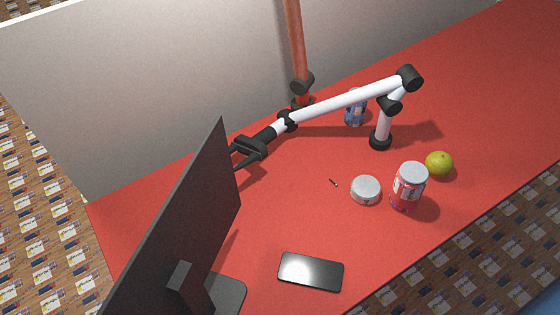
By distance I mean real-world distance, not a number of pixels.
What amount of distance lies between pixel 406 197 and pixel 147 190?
28.87 inches

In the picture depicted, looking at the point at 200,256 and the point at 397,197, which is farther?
the point at 397,197

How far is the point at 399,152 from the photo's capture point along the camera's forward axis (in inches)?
48.87

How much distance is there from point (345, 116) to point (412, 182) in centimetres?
37.0

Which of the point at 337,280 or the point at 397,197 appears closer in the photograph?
the point at 337,280

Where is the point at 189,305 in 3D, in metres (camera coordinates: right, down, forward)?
(-0.178, 0.290, 0.789)

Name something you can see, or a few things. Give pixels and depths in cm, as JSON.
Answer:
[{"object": "phone", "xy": [310, 272], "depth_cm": 101.2}, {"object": "jar", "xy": [409, 186], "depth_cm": 101.3}, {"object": "can", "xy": [365, 189], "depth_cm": 112.2}]

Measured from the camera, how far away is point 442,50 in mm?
1526

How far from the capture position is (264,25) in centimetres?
124.9

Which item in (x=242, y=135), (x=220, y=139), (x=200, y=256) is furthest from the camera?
(x=242, y=135)

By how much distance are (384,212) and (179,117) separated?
2.312 ft

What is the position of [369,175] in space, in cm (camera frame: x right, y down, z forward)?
(25.4, 5.3, 115.0)

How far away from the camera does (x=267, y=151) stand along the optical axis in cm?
113.7

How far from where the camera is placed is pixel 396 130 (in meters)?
1.296

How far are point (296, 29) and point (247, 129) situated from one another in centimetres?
37.0

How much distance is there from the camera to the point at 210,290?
0.991 metres

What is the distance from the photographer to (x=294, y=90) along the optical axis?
1.271 meters

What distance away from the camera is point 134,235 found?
3.617ft
